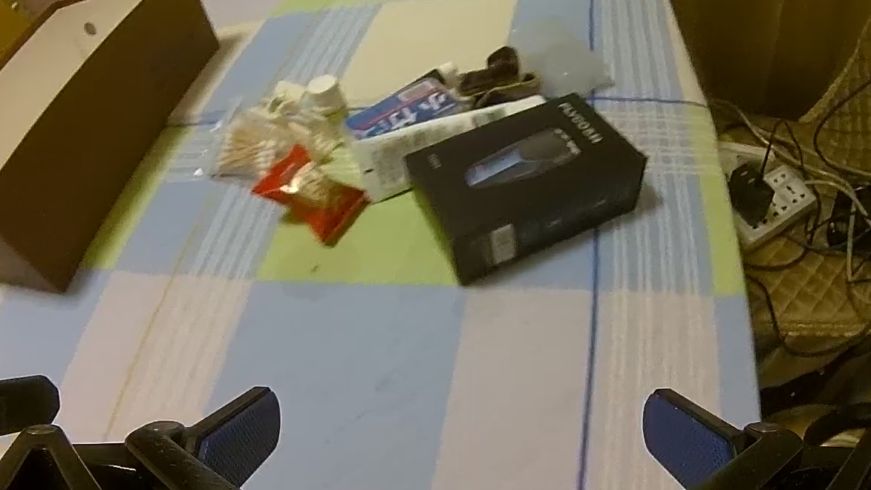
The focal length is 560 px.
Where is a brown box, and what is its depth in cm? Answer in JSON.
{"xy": [11, 193], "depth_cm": 31.9}
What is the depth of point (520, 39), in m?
0.471
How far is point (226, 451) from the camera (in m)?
0.094
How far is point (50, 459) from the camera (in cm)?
6.6
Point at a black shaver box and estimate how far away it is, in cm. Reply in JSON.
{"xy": [539, 177], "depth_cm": 31.7}
